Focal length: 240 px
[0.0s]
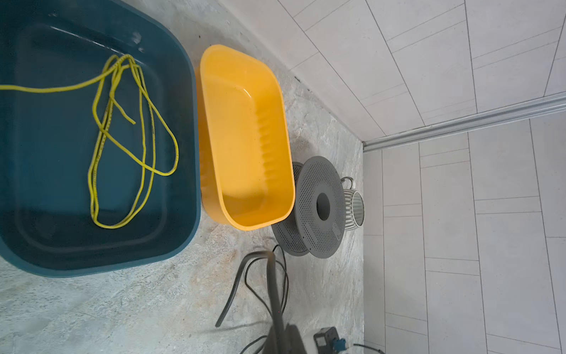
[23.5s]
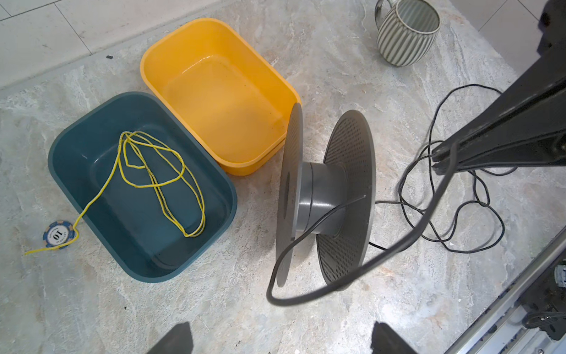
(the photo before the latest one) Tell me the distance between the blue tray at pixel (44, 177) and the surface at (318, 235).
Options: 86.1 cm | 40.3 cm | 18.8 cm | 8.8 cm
40.3 cm
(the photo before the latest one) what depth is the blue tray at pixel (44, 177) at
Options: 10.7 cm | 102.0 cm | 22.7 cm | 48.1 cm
22.7 cm
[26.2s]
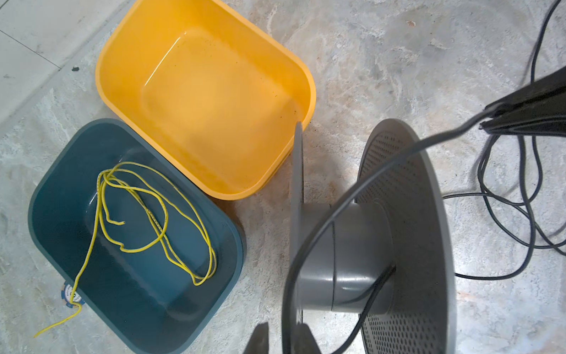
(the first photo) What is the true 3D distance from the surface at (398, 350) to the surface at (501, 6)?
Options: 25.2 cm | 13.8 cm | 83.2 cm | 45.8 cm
83.2 cm
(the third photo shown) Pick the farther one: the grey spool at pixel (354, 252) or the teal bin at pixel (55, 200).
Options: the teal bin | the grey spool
the teal bin
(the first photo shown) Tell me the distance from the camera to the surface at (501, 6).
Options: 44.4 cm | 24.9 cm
44.4 cm
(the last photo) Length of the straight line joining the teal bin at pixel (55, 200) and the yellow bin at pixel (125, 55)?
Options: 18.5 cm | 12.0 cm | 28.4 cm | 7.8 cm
18.5 cm
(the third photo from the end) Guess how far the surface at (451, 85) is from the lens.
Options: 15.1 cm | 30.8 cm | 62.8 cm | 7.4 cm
62.8 cm
